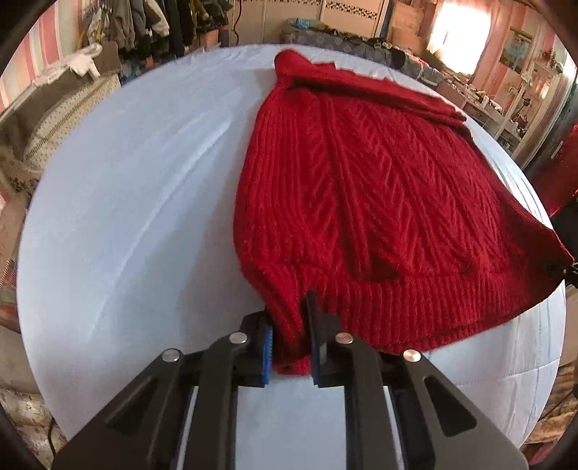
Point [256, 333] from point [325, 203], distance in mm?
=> approx 123 mm
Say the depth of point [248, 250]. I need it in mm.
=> About 134 mm from the camera.
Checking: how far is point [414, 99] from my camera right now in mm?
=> It's about 302 mm away.
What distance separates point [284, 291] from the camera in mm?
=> Somewhere near 103 mm.
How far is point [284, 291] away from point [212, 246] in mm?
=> About 81 mm.
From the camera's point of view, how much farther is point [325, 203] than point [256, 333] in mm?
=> My estimate is 95 mm.
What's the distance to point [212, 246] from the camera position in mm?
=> Roughly 159 mm.
